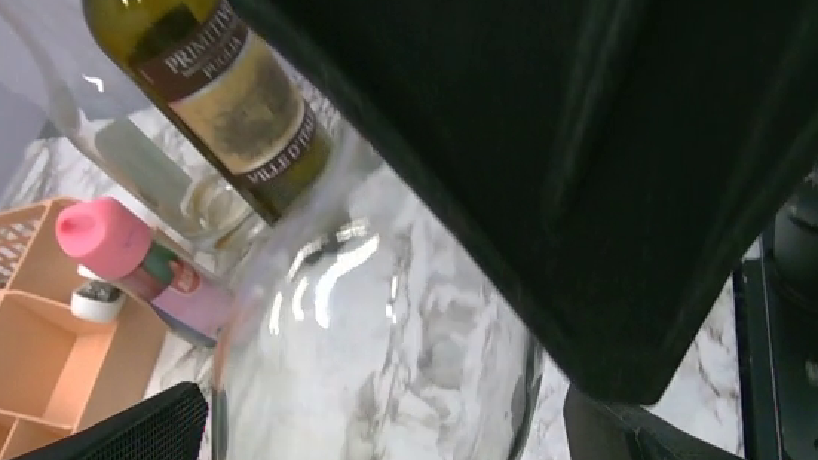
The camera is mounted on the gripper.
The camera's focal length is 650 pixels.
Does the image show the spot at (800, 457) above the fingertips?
No.
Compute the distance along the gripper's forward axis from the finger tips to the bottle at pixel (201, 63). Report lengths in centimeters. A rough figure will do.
Looks like 24 cm.
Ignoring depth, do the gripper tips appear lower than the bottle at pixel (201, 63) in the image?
Yes.
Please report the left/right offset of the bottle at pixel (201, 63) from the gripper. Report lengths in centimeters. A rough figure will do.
Close to 10 cm left.
